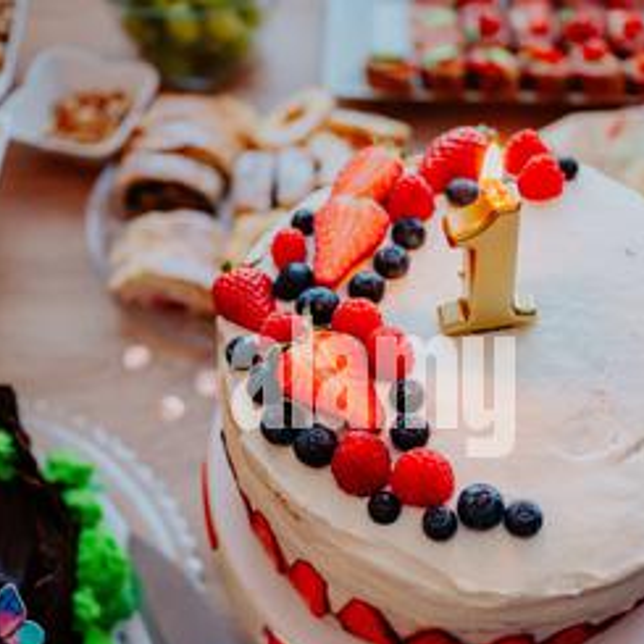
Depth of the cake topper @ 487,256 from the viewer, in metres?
0.684 metres

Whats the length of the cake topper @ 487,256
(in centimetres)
7.1 centimetres

